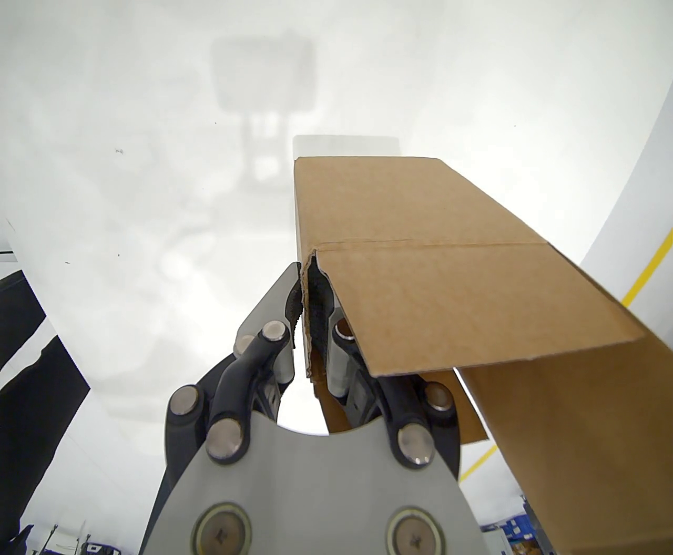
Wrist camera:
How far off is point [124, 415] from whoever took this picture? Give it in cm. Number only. 34.4
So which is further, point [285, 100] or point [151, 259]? point [151, 259]
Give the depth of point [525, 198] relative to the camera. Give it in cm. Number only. 22.3
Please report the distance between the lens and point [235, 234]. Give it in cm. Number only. 22.3
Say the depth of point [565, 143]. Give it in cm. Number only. 19.8
